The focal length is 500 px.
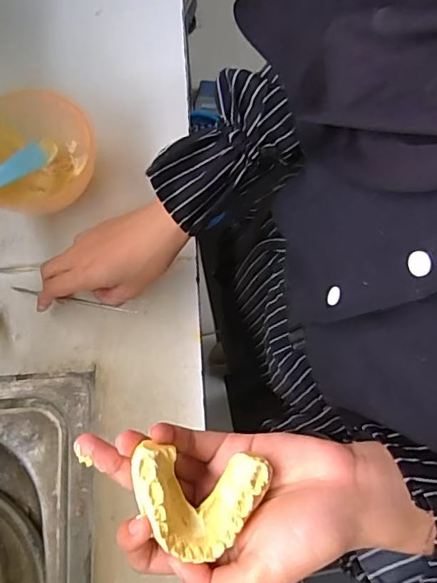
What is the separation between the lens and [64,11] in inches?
23.97

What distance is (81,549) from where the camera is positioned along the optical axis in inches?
17.64

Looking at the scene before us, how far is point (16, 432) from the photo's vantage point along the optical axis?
0.478m

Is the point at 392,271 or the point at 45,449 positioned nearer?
the point at 392,271

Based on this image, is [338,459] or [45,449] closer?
[338,459]

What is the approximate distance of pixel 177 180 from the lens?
39.7 cm

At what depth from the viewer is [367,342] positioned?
0.283 metres

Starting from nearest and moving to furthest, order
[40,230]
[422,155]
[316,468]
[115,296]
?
[422,155] → [316,468] → [115,296] → [40,230]

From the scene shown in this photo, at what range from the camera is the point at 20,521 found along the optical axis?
548mm

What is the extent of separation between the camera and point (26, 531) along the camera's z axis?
21.39 inches

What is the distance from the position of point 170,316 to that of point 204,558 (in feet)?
0.890

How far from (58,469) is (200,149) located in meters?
0.317

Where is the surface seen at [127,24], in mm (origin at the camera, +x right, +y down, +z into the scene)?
(-119, -348, 630)

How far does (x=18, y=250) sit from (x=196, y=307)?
0.633ft

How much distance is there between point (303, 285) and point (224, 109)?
0.164 metres

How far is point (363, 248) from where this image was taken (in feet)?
0.868

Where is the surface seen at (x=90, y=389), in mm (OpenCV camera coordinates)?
(-123, 92, 480)

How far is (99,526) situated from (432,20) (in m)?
0.444

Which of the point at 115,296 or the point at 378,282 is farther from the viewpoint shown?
the point at 115,296

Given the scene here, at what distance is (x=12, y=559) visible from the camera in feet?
1.813

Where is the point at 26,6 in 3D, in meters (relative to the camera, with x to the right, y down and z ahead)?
(-0.239, -0.354, 0.595)

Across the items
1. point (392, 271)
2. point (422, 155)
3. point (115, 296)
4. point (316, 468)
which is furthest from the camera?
point (115, 296)

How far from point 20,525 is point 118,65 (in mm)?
567
